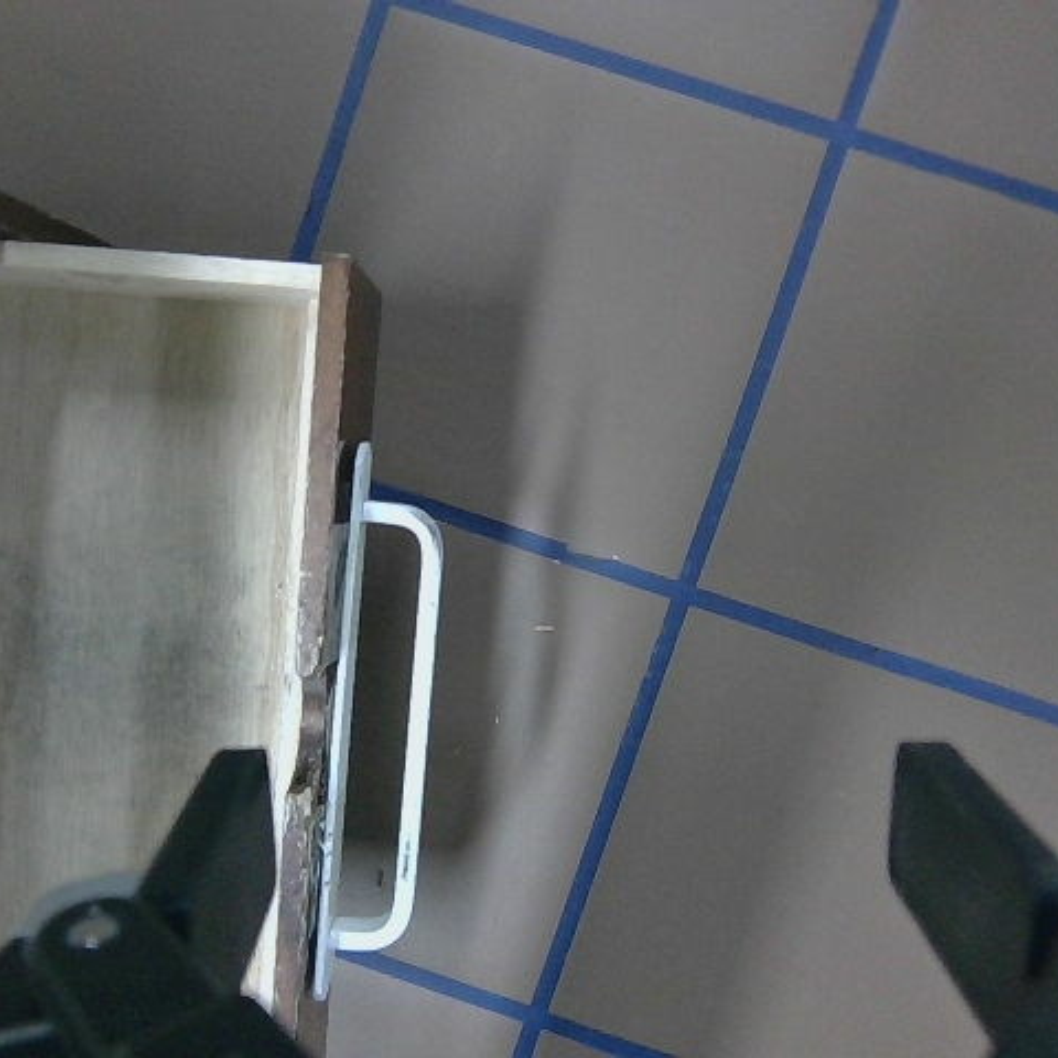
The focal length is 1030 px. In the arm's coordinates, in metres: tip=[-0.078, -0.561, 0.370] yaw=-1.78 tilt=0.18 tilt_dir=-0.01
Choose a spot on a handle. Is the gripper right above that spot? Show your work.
Handle: at (362, 935)
Where the gripper would land: (571, 578)
Gap right in the picture: about -0.099 m
Gap up in the picture: about -0.162 m
Picture right, in the arm's axes = (cos(yaw), sin(yaw)) = (cos(-1.78), sin(-1.78)) = (-0.208, -0.978)
Picture up, in the arm's axes = (-sin(yaw), cos(yaw)) = (0.978, -0.208)
Move = gap right * picture right + gap up * picture up = -0.099 * (-0.208, -0.978) + (-0.162) * (0.978, -0.208) = (-0.138, 0.131) m
Target = tip + move = (-0.078, -0.561) + (-0.138, 0.131) = (-0.216, -0.430) m
Distance to move = sqrt((-0.138)^2 + 0.131^2) = 0.190 m
Lined up (within 0.02 m)? 0.190 >= 0.02, so no
